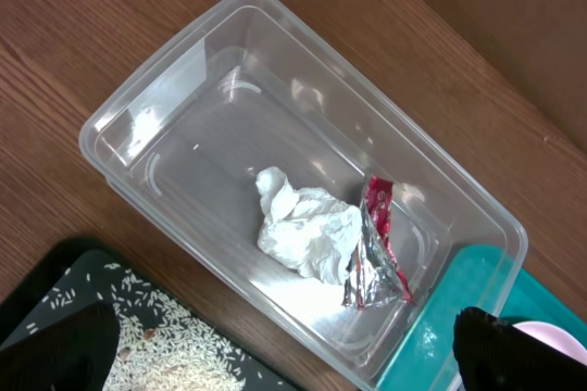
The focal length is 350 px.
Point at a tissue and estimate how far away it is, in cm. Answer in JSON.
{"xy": [312, 223], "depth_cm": 31.6}
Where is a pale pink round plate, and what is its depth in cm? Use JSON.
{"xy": [541, 330], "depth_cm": 38.2}
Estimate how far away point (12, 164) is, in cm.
30.4
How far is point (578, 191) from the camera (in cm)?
45.3
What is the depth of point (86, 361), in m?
0.081
